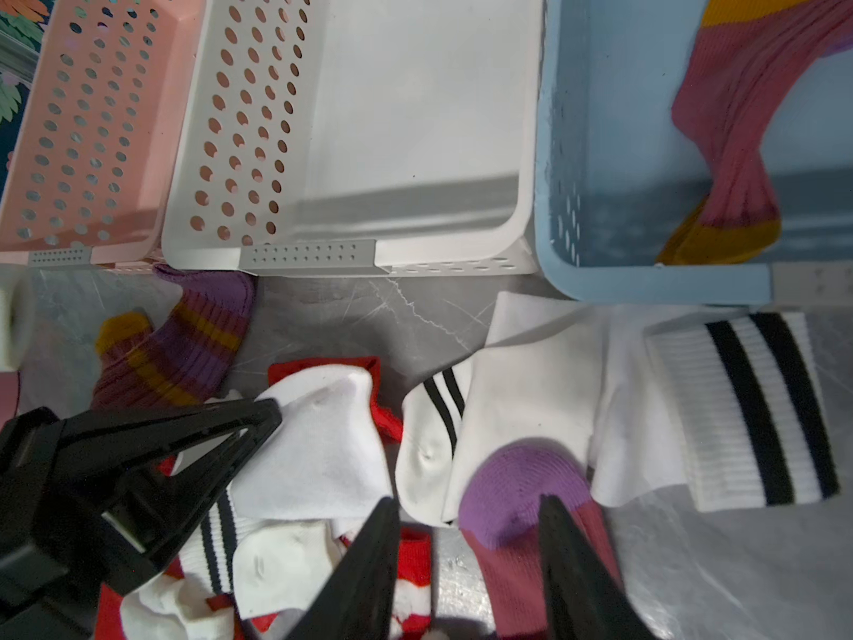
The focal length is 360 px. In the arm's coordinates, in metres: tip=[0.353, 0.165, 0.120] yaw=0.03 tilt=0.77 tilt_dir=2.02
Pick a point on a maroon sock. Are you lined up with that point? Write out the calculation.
Maroon sock: at (517, 481)
Spot straight below the gripper: (526, 464)
Error right in the image ≈ -0.005 m
Error up in the image ≈ -0.008 m
Image right, in the arm's axes = (cos(yaw), sin(yaw)) = (cos(0.03), sin(0.03)) = (1.000, 0.030)
Image up, in the arm's axes = (-sin(yaw), cos(yaw)) = (-0.030, 1.000)
Move = error right × image right + error up × image up = -0.005 × (1.000, 0.030) + (-0.008) × (-0.030, 1.000) = (-0.005, -0.008) m
New position = tip + move = (0.353, 0.165) + (-0.005, -0.008) = (0.348, 0.157) m
Length of the move = √((-0.005)² + (-0.008)²) = 0.009 m
Lined up (within 0.02 m)? 0.009 < 0.02, so yes
